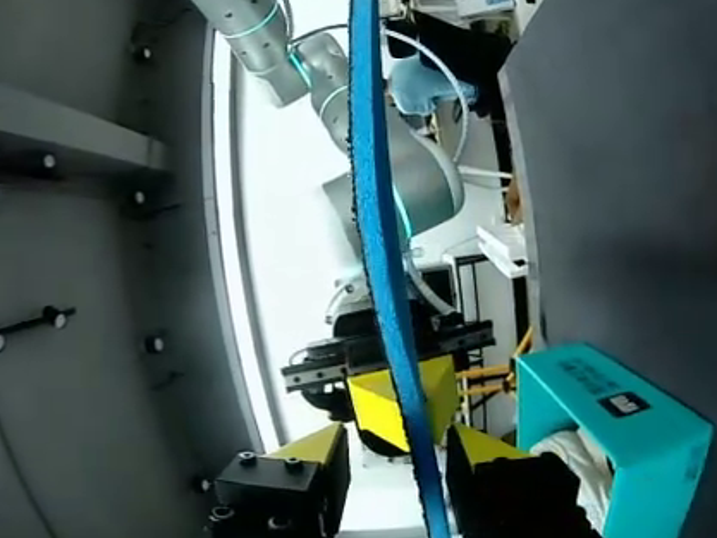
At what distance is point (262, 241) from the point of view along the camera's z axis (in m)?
3.236

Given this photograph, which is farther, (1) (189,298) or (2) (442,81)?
(1) (189,298)

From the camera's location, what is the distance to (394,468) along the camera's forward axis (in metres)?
3.220

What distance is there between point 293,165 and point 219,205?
73.9 centimetres

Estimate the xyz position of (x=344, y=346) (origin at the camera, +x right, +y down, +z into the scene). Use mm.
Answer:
(-9, 46, 215)

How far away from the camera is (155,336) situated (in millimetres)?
2896

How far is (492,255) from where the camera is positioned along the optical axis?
260.3 centimetres

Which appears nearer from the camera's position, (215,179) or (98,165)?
(98,165)

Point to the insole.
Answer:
[392, 296]

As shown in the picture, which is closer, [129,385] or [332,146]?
[129,385]

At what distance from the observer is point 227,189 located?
299.0 cm

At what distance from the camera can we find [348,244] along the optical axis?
0.368 meters

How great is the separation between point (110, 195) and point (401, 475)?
371.5cm

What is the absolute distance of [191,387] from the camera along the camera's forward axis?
2.993m

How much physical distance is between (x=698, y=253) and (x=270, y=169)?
326.1cm

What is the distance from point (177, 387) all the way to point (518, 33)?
4167mm

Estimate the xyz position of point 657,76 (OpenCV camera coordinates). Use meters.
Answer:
(0.329, -0.230, 0.263)

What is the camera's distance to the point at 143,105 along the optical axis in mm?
2841
